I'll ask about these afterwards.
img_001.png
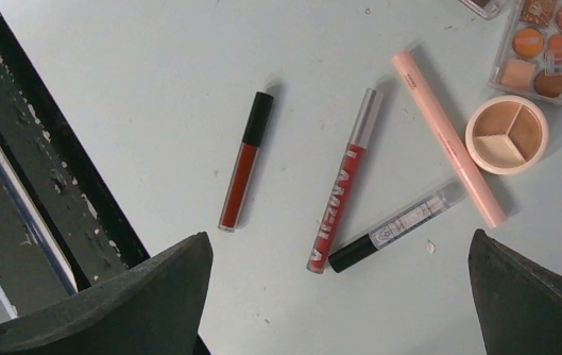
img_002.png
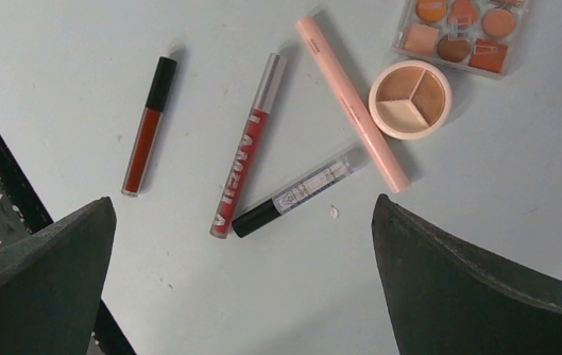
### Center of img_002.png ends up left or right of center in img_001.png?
Right.

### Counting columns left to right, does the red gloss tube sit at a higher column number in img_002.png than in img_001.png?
No.

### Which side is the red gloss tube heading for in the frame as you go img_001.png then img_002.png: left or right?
Left.

